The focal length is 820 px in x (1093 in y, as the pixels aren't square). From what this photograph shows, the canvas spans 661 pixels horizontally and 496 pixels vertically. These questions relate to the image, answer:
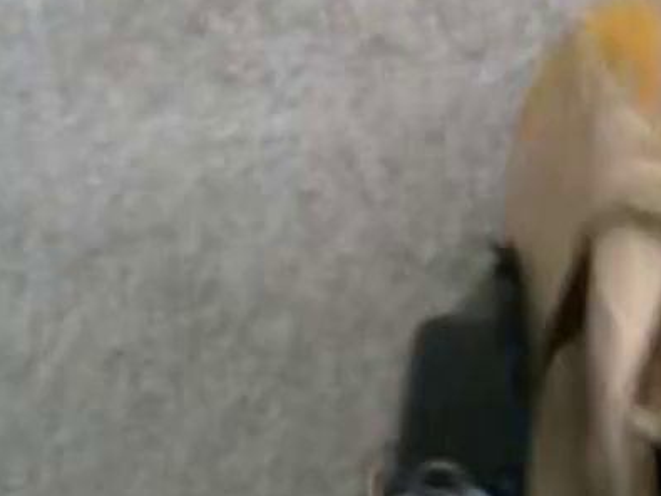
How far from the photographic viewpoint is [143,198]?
148 mm

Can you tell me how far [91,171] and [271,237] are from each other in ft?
0.10

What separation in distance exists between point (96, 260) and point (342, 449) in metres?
0.05

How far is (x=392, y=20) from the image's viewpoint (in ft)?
0.56

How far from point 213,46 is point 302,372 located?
51 millimetres

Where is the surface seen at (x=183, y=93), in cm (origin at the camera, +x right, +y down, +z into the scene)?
(-2.5, -2.1, 15.7)

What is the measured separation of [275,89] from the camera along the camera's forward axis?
0.527 feet

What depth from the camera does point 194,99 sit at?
0.16 m

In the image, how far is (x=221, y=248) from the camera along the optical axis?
14.7 cm

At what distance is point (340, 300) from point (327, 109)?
0.099 feet

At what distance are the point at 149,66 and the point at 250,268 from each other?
3.4cm

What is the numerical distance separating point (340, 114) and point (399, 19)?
0.02 metres

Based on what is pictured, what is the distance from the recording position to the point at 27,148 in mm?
148

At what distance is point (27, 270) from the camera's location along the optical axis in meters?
0.14

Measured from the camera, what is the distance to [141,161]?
15.1 centimetres

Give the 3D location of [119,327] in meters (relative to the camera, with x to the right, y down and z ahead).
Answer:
(-0.032, 0.010, 0.139)

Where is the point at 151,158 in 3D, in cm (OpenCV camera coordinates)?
(-3.0, -1.1, 15.1)

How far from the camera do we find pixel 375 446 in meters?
0.14
